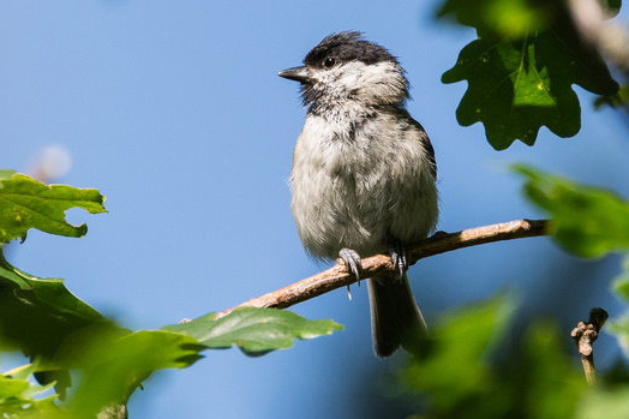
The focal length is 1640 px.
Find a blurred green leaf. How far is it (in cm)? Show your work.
Location: (253, 329)
Endpoints: (167, 329), (341, 328)
Apparent size = sqrt((341 - 167)^2 + (329 - 328)^2) = 174 px
Actual size ≈ 4.9 cm
Distance = focal length * actual size / apparent size = 1640 * 4.9 / 174 = 46.2 cm
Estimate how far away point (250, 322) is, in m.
0.46
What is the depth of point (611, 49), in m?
0.38
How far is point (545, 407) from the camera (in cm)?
37.6
